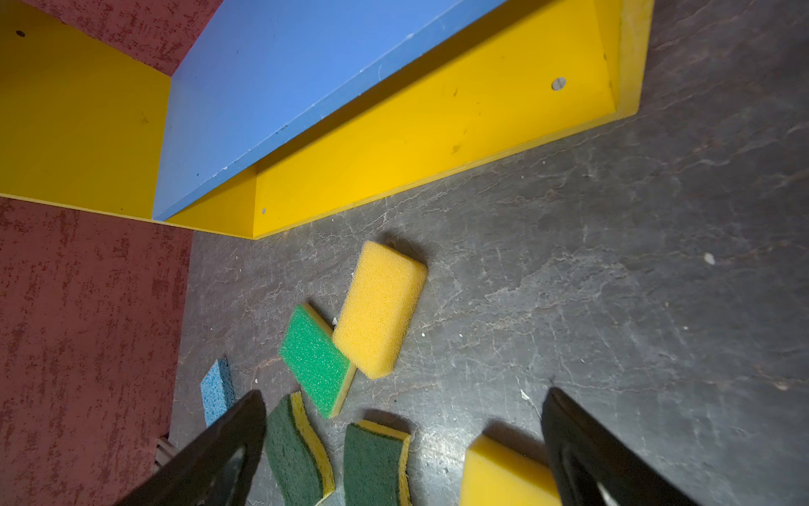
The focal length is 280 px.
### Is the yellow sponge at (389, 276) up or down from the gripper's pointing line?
down

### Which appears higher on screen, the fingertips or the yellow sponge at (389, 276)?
the yellow sponge at (389, 276)

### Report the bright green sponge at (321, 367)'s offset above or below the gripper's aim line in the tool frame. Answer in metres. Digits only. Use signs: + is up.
-0.167

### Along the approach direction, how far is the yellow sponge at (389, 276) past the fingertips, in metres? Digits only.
0.170

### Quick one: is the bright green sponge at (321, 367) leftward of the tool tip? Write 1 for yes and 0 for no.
1

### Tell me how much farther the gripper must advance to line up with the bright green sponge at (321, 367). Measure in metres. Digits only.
0.166

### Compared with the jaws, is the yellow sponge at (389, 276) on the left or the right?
left

